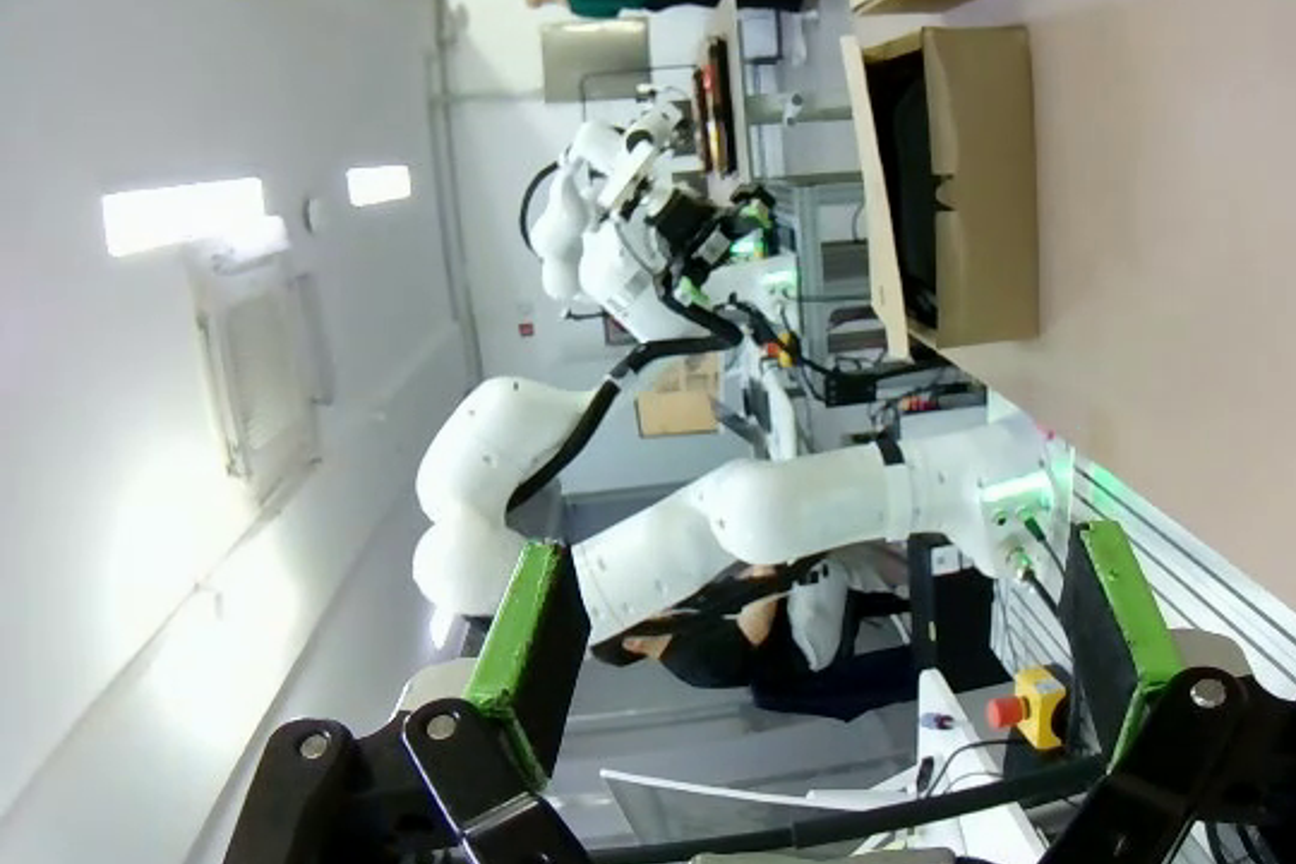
From end to end, how long is the cardboard box at x=968, y=193? Roughly is fine.
Around 239 mm
